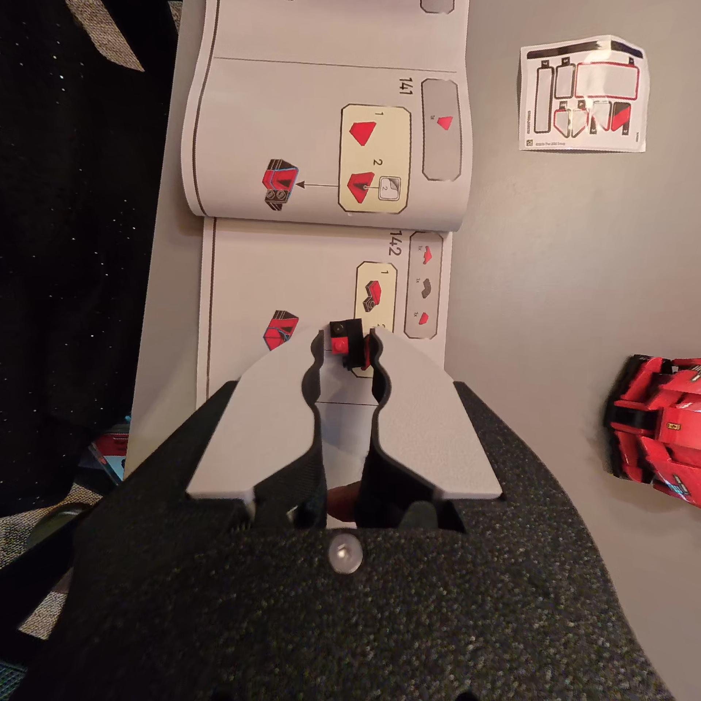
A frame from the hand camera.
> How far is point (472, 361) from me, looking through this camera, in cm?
15.3
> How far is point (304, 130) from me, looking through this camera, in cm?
12.9
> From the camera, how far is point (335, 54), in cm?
14.1
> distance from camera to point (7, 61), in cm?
13.7
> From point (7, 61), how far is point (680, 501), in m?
0.395
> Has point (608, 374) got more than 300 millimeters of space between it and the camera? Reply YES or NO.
NO
